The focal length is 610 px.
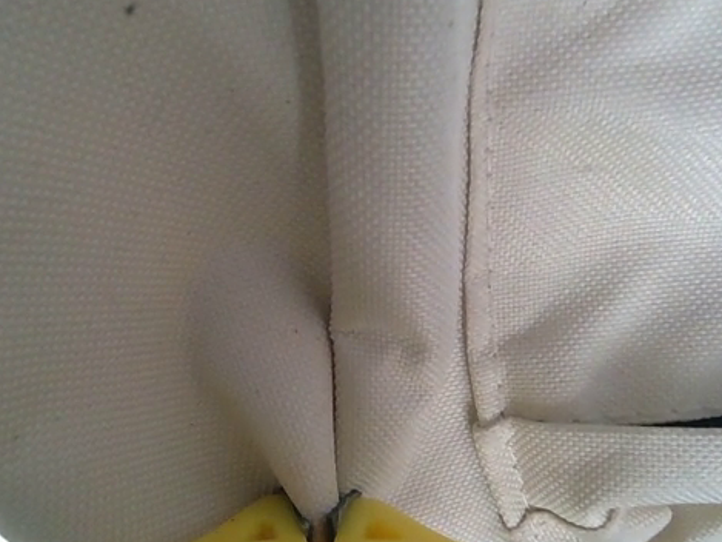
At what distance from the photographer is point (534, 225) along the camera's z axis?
0.098 meters

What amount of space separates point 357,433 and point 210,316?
2.7cm

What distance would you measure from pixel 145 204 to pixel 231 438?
3.2 centimetres

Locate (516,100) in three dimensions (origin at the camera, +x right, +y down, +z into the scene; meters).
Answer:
(0.022, -0.024, 0.088)

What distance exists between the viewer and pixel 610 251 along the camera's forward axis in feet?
0.347

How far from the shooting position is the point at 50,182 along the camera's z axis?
62mm

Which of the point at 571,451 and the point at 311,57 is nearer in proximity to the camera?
the point at 311,57

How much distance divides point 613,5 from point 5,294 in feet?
0.281

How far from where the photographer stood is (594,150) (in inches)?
3.81

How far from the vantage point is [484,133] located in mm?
87

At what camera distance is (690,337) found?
4.42 inches

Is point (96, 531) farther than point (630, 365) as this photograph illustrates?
No

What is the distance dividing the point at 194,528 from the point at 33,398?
27 millimetres

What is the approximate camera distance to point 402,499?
9.7 cm

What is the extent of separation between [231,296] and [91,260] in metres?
0.018

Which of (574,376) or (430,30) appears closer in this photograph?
(430,30)

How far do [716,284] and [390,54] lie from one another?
0.078 meters

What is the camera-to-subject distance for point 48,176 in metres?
0.062

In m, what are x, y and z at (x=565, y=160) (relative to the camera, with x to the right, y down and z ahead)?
(0.031, -0.017, 0.096)

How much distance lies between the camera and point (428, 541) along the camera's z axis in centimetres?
7.5

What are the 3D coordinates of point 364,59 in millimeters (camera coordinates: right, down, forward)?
(0, -24, 70)
